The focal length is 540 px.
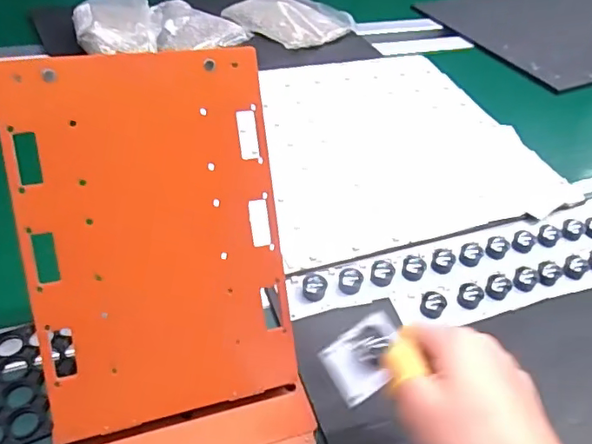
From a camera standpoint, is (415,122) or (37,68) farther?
(415,122)

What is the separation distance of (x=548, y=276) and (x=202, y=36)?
598 mm

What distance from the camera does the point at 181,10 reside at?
87.9cm

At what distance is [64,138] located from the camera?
12.75 inches

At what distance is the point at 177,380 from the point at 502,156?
0.517 meters

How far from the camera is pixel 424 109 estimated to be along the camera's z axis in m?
0.769

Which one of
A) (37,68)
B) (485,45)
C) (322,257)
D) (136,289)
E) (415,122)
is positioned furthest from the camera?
(485,45)

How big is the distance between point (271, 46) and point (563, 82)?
0.468 meters

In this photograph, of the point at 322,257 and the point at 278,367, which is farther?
the point at 322,257

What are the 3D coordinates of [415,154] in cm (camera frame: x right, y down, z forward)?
(15.2, -8.7, 69.5)

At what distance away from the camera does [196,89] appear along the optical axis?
1.150 ft

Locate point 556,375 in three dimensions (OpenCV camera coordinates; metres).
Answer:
(0.222, 0.131, 0.465)

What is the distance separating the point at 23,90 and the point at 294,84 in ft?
1.609

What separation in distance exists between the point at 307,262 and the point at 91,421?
0.250 meters

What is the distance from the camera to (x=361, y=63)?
81.4 centimetres

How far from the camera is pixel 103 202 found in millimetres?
335

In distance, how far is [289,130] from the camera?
679 millimetres

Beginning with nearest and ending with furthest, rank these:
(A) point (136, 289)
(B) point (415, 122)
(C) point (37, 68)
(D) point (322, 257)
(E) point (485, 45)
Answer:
(C) point (37, 68) → (A) point (136, 289) → (D) point (322, 257) → (B) point (415, 122) → (E) point (485, 45)

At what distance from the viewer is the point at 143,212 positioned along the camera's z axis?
1.134ft

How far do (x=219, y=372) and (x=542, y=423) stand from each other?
0.651ft

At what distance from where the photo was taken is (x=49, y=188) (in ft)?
1.054

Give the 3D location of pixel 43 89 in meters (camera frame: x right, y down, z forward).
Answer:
(-0.149, -0.078, 0.318)

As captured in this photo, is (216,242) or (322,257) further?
(322,257)
